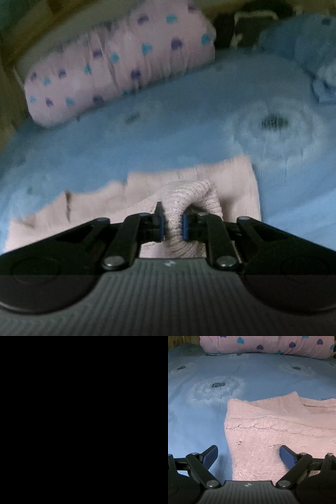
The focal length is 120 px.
Looking through the camera, the pink knitted sweater @ column 306, row 431 is about 175 millimetres away.
The blue bed cover @ column 176, row 414 has a depth from the camera of 251 millimetres.
As for the spot at column 305, row 435 and the spot at column 198, row 467, the farther away is the spot at column 305, row 435.
Along the camera's viewing axis, the spot at column 185, row 339 is 1048 millimetres out.
The distance of the pink knitted sweater @ column 306, row 431 from the blue bed cover @ column 176, row 414 is about 278 millimetres.
Of the two, the spot at column 204, row 372 and the spot at column 238, row 361, the one nearest the camera is the spot at column 204, row 372.
The spot at column 329, row 426 lies at roughly 189 millimetres from the camera.
